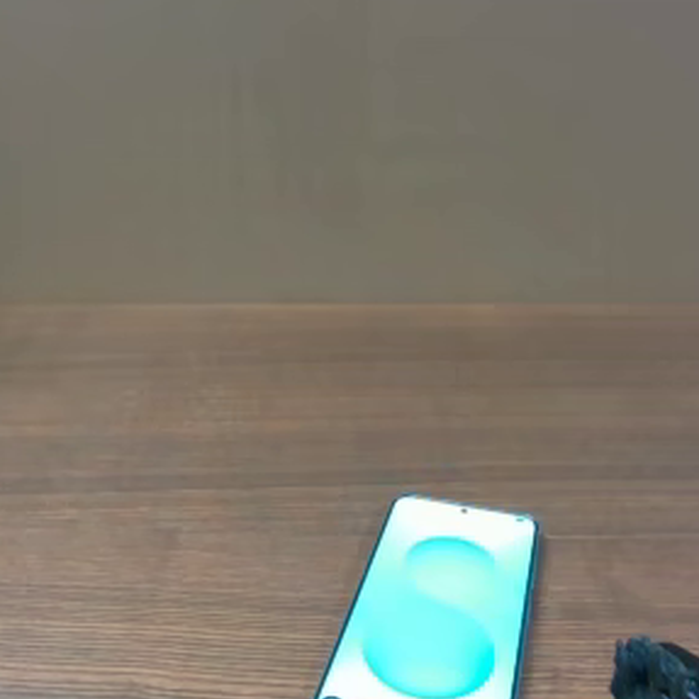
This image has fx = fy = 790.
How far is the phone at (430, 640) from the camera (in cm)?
30.6
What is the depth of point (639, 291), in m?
0.607
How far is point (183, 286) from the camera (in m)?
0.652
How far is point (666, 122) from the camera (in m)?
0.547
